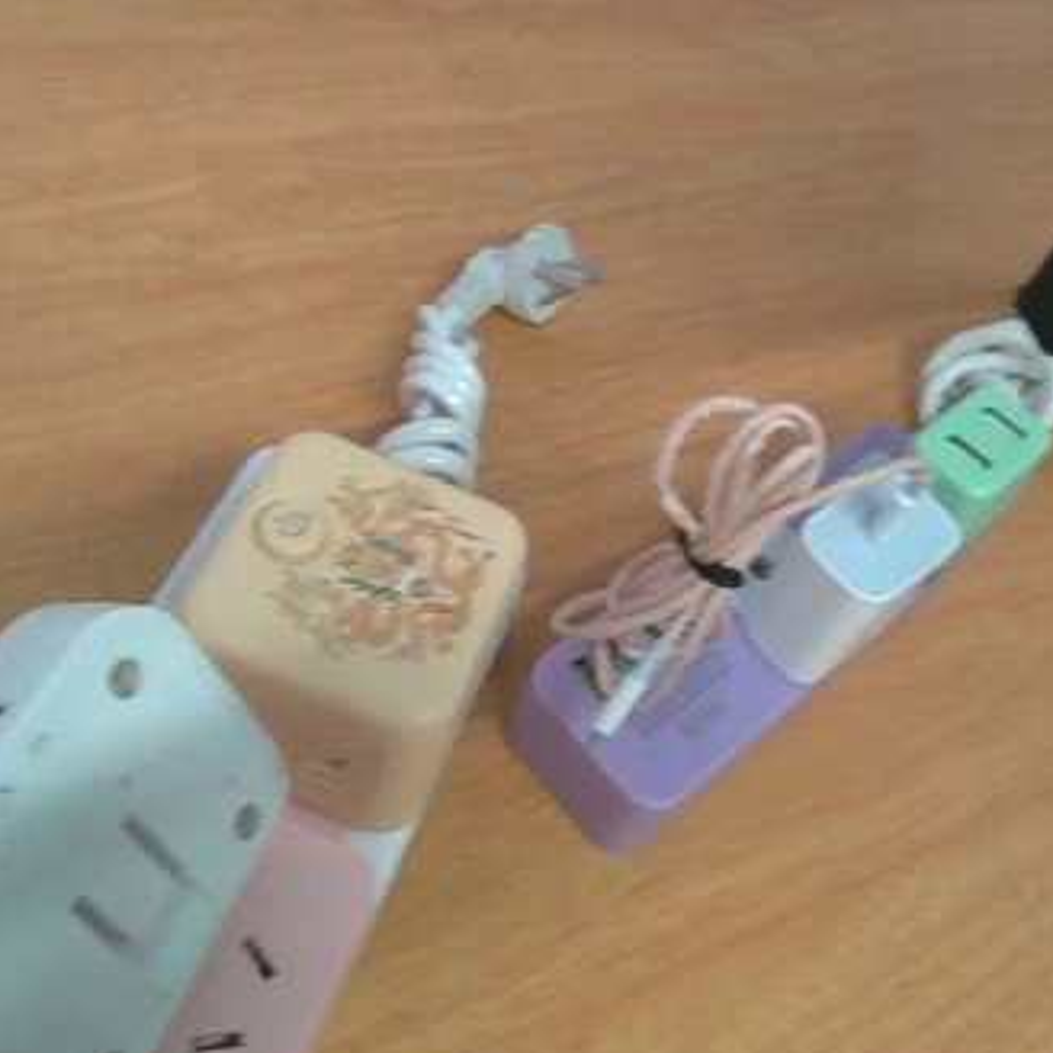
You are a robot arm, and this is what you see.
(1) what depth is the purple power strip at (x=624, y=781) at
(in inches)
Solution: Close to 11.7 inches.
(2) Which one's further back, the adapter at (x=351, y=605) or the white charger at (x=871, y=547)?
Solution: The white charger, by depth.
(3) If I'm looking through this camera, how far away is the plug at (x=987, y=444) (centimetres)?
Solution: Roughly 32.9 centimetres from the viewpoint.
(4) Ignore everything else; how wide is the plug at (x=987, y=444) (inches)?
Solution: About 1.2 inches across.
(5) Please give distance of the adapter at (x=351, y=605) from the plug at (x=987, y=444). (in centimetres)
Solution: The distance is about 18.0 centimetres.
